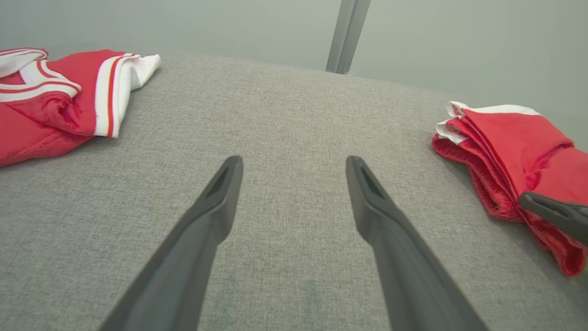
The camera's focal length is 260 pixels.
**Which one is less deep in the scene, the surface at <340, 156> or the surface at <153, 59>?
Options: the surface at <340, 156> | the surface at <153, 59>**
the surface at <340, 156>

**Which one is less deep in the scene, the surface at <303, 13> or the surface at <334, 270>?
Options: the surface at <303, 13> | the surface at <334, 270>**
the surface at <334, 270>

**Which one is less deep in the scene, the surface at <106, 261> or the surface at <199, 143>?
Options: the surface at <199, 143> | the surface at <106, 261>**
the surface at <106, 261>

